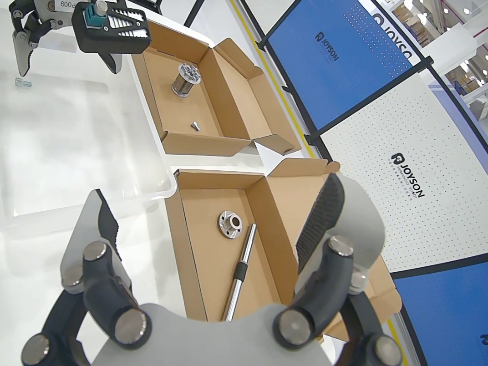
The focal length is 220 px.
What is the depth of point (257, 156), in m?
0.618
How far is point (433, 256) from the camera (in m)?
1.495
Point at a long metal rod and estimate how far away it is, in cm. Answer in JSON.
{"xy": [241, 266], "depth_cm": 37.6}
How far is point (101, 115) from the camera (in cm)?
38.8
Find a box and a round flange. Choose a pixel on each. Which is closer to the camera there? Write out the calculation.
Box: pixel (236, 107), depth ≈ 53.7 cm
Round flange: pixel (230, 222), depth ≈ 41.5 cm
Depths: 41.5 < 53.7
Closer to the camera: round flange
